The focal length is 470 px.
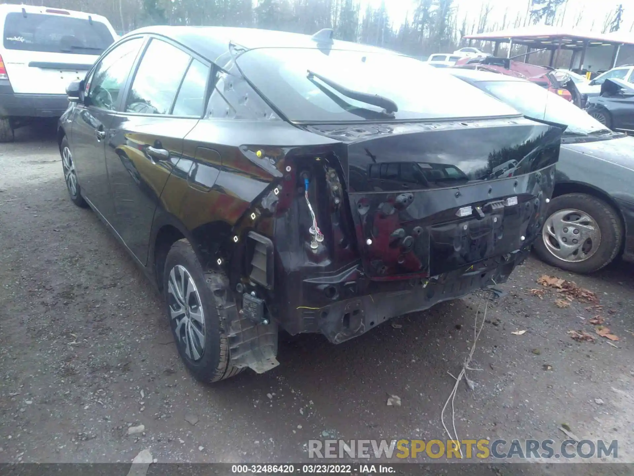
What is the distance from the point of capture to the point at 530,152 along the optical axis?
8.36 feet

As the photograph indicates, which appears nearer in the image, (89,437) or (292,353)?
(89,437)

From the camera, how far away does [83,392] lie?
2.54 meters

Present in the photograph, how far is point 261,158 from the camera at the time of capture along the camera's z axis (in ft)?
6.26

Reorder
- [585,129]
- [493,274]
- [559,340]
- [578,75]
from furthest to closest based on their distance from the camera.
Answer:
[578,75]
[585,129]
[559,340]
[493,274]

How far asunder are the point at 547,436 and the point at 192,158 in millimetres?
2326

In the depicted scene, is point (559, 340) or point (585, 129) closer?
point (559, 340)

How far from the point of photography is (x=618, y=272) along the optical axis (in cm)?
431

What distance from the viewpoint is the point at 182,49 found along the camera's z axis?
2.73m

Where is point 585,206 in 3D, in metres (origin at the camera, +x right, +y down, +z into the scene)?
(2.34, -0.28, 4.06)

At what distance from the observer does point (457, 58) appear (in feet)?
76.8

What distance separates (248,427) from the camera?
7.84ft

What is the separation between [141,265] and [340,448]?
5.78 ft

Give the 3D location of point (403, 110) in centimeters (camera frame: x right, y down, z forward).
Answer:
(46, -67, 247)

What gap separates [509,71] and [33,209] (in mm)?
12532

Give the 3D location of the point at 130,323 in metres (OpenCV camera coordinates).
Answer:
(-1.26, 0.58, 3.17)

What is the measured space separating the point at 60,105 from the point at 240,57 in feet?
19.3

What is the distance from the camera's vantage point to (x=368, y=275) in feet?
6.74

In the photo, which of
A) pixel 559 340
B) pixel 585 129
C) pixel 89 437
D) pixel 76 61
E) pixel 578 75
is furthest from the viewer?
pixel 578 75

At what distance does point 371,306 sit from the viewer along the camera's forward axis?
7.23ft

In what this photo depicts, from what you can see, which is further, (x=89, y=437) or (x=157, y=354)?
(x=157, y=354)

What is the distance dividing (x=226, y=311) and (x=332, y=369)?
0.90m

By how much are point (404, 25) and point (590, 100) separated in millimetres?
35641
